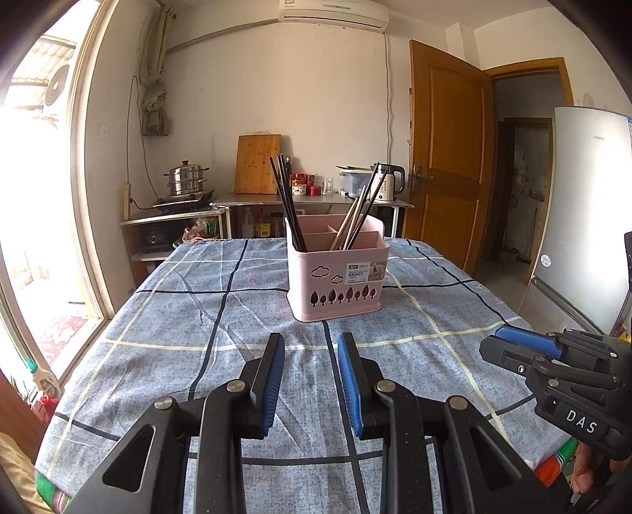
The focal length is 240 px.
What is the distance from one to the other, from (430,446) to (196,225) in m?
1.525

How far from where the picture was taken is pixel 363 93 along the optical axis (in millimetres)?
1415

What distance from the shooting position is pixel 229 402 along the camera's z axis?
6.8 cm

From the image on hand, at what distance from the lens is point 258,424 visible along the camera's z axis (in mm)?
64

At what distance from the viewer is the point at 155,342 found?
0.292m

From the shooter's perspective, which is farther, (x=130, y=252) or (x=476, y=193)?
(x=476, y=193)

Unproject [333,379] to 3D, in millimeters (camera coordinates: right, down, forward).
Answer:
(24, 118, 261)

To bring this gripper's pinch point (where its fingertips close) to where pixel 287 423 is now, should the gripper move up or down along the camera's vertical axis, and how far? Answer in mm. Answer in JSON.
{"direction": "down", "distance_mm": 109}

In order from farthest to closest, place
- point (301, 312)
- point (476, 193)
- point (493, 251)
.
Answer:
1. point (493, 251)
2. point (476, 193)
3. point (301, 312)

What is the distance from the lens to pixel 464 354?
0.930ft

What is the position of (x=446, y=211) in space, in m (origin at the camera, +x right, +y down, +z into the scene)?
(0.959, -0.471, 1.517)

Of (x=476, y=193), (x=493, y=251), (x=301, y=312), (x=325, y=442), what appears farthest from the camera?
(x=493, y=251)

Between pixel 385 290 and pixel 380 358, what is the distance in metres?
0.183

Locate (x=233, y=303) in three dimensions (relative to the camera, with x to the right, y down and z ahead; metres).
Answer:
(-0.134, 0.045, 0.393)

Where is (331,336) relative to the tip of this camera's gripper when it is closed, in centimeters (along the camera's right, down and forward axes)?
(2.6, 4.8, 20.0)

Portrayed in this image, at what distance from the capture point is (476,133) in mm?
1256

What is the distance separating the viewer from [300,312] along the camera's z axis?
36.5 cm

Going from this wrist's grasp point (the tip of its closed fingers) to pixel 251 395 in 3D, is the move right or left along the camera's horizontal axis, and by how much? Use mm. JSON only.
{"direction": "left", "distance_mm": 21}

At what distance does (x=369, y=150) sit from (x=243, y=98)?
1023 mm

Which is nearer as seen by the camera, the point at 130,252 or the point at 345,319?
the point at 345,319

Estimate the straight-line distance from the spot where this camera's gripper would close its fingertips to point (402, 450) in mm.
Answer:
86

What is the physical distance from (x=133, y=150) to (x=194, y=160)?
19.63 inches

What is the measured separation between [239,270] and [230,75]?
5.629ft

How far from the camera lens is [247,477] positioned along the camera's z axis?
5.85 inches

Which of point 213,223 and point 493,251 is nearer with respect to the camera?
point 213,223

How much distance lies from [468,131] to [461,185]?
1.424ft

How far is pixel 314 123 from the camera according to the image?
1507mm
